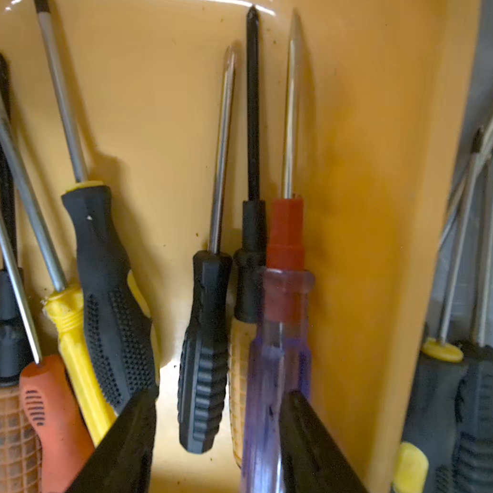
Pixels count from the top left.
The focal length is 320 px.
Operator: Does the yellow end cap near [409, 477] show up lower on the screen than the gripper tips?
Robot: yes
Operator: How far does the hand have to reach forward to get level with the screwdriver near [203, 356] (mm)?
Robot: 20 mm
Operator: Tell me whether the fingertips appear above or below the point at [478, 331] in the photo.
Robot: below
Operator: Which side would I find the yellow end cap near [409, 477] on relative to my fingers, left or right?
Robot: right
